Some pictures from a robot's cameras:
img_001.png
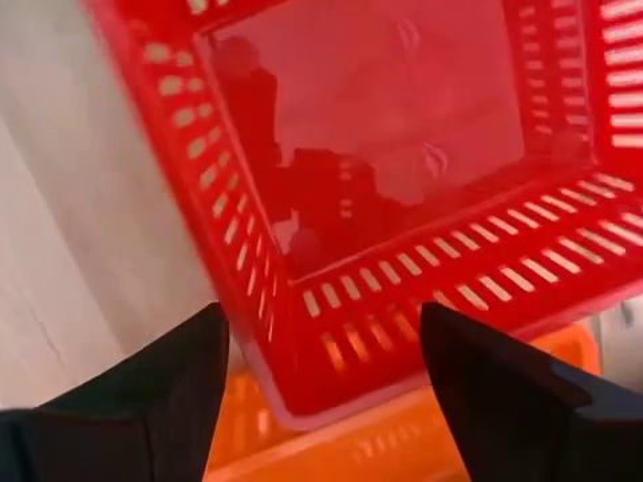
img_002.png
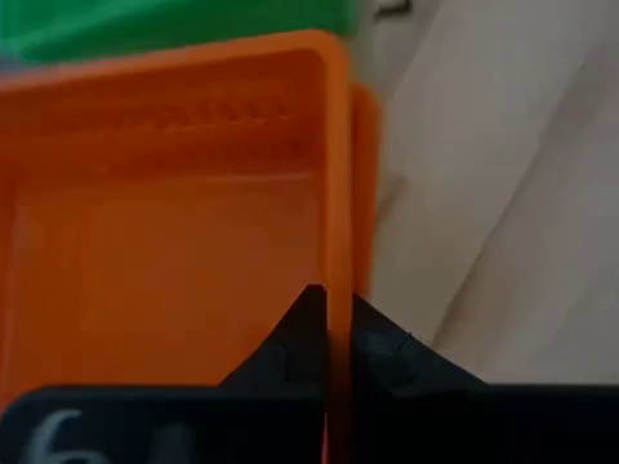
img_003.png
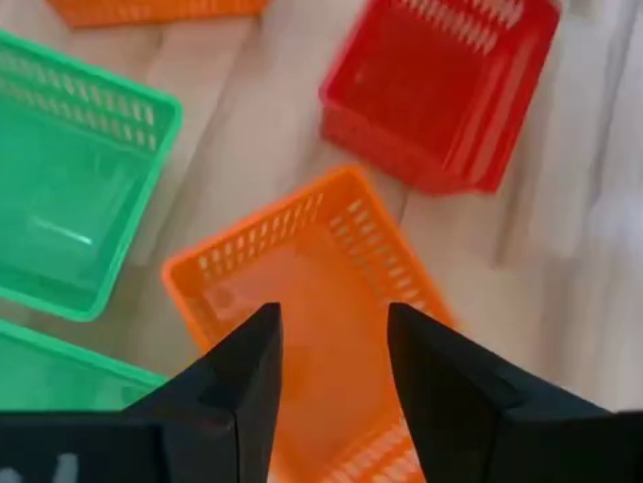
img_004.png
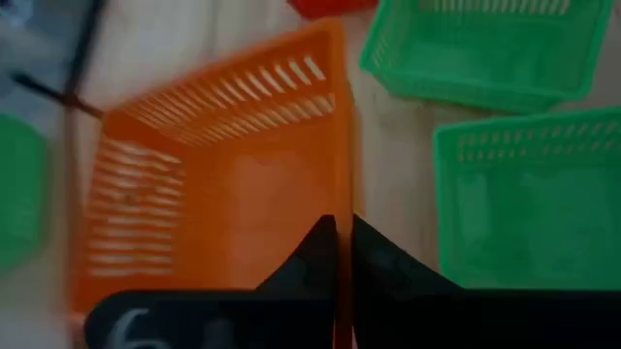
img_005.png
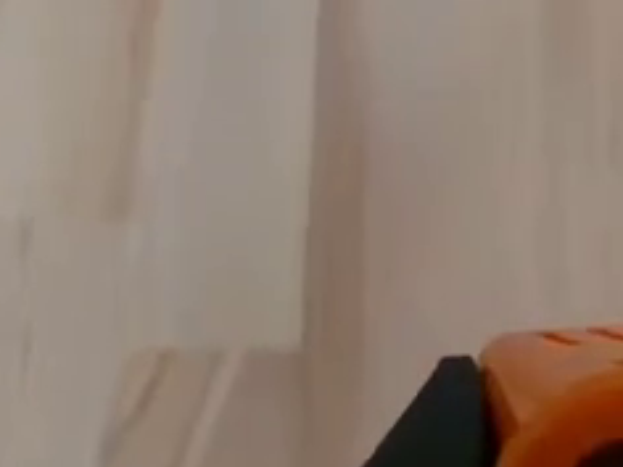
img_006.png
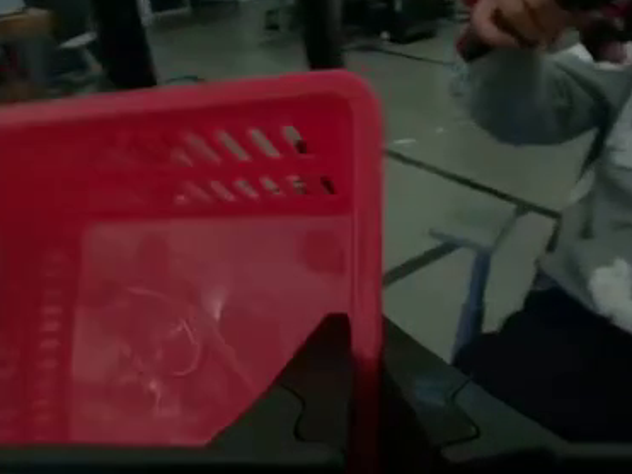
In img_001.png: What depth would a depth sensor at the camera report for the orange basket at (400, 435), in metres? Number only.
0.178
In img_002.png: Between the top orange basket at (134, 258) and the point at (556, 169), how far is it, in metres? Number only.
0.278
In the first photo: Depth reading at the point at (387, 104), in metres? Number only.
0.139
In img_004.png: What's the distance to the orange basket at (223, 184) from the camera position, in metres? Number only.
0.186
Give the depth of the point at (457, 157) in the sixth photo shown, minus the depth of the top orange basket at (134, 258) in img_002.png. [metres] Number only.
3.025
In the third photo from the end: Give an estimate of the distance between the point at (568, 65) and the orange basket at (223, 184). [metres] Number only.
0.276
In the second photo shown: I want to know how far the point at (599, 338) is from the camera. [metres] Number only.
0.281
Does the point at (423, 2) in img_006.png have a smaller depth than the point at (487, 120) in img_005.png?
No.
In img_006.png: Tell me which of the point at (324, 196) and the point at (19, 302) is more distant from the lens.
point at (19, 302)
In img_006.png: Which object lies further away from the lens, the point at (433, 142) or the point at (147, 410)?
point at (433, 142)
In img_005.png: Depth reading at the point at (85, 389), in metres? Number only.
0.212
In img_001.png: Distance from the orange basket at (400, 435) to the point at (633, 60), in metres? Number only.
0.153
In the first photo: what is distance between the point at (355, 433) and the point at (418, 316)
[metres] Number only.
0.074
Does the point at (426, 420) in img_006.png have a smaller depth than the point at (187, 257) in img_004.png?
Yes.
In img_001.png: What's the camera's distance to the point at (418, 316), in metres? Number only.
0.126
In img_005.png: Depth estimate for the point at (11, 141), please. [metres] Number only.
0.243
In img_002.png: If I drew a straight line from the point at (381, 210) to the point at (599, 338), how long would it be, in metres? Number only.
0.168
